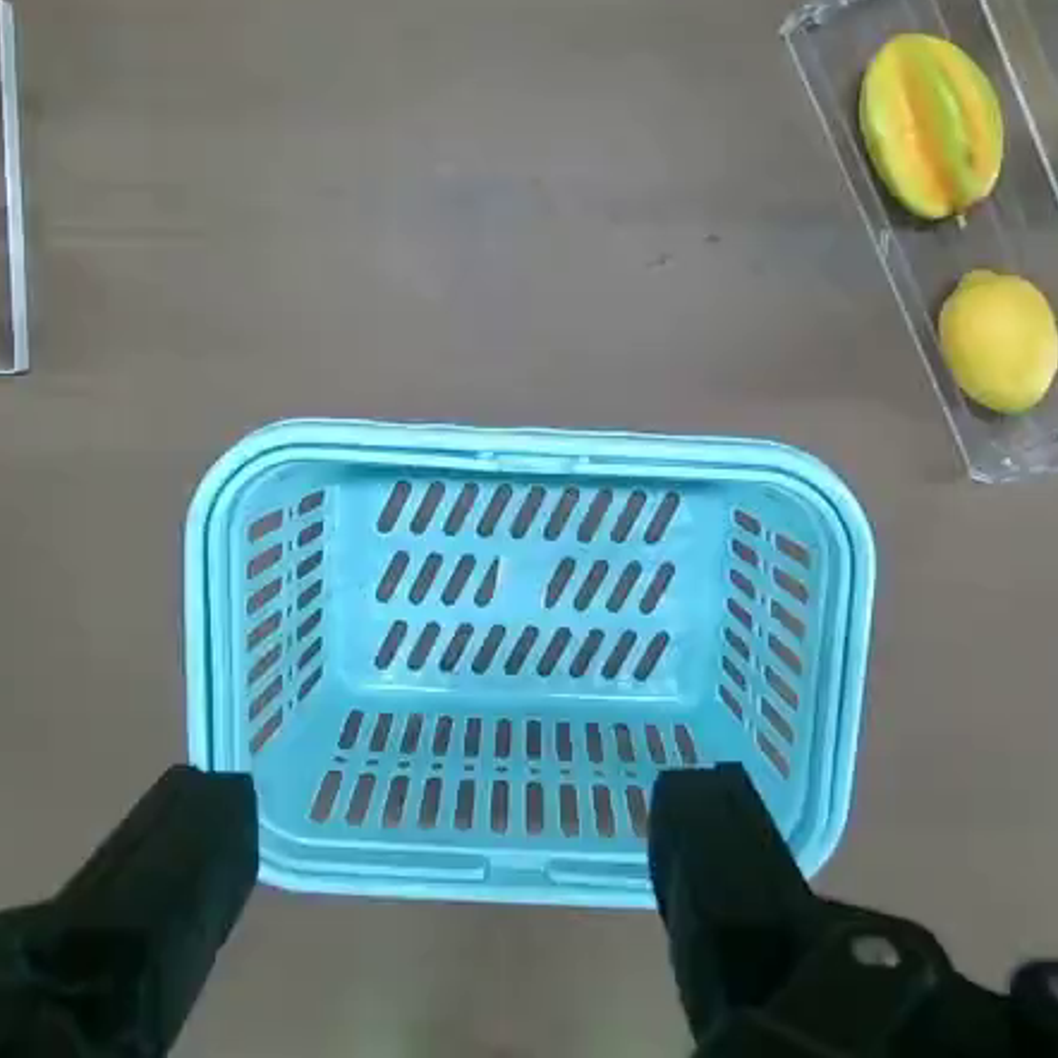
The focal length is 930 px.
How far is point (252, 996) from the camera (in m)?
0.666
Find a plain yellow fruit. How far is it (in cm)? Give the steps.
Pixel: (996, 338)
Edges: (999, 274), (999, 412)
Span in the image = 412 − 274 = 138 px
Real span ≈ 8.2 cm
Depth = focal length × real span / span in the image = 930 × 8.2 / 138 = 55.3 cm
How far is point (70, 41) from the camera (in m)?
0.563
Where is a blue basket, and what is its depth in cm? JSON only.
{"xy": [523, 654], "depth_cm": 62.2}
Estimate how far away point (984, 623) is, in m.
0.617
